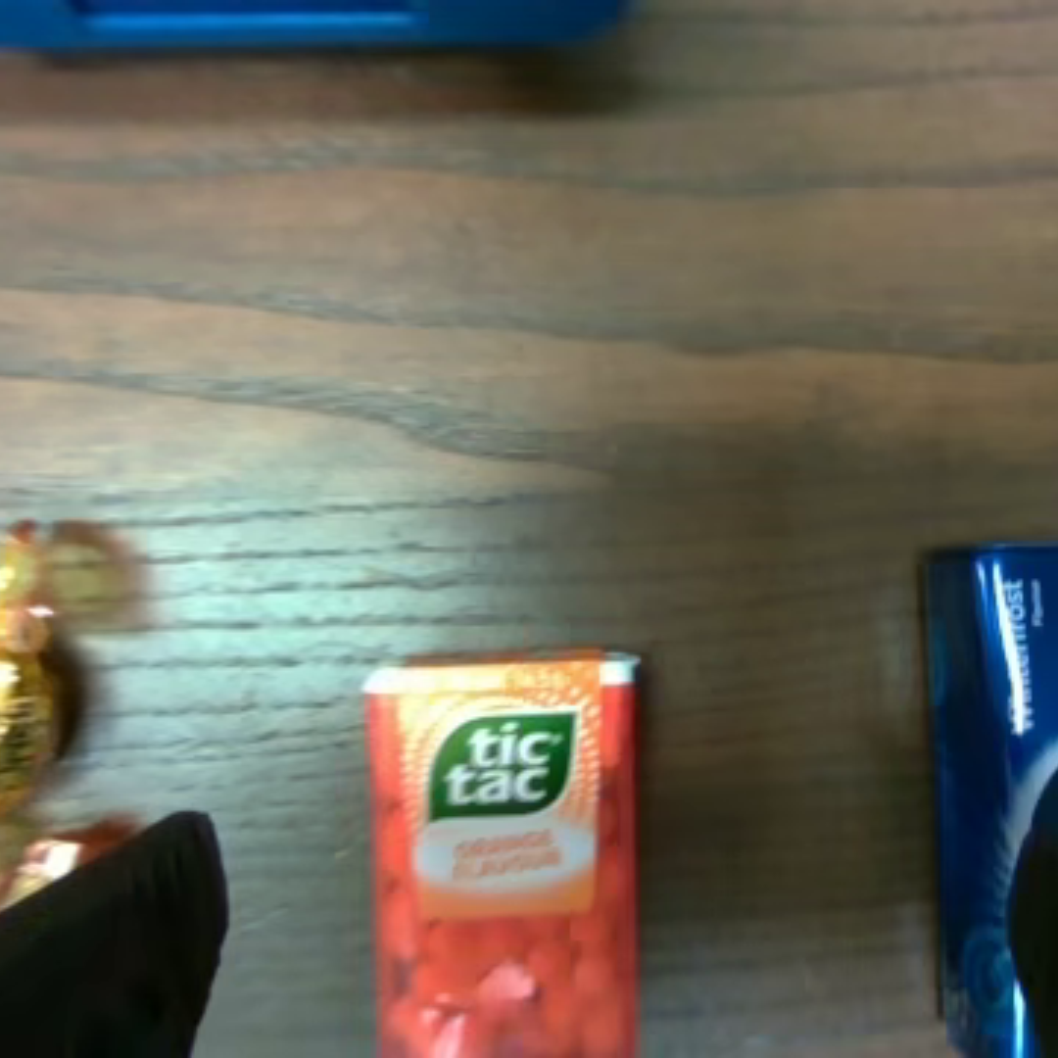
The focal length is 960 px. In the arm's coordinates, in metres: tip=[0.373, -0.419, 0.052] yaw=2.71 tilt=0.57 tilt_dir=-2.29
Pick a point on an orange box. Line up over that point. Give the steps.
Orange box: pixel (504, 736)
Spot straight below the gripper: (571, 811)
Error right in the picture ≈ -0.009 m
Error up in the picture ≈ 0.010 m
Picture right, in the arm's axes = (cos(yaw), sin(yaw)) = (cos(2.71), sin(2.71)) = (-0.908, 0.418)
Picture up, in the arm's axes = (-sin(yaw), cos(yaw)) = (-0.418, -0.908)
Move = error right × picture right + error up × picture up = -0.009 × (-0.908, 0.418) + 0.010 × (-0.418, -0.908) = (0.004, -0.013) m
Target = tip + move = (0.373, -0.419) + (0.004, -0.013) = (0.377, -0.432) m
Length of the move = √(0.004² + (-0.013)²) = 0.014 m
Already lined up (within 0.02 m)? 0.014 < 0.02, so yes
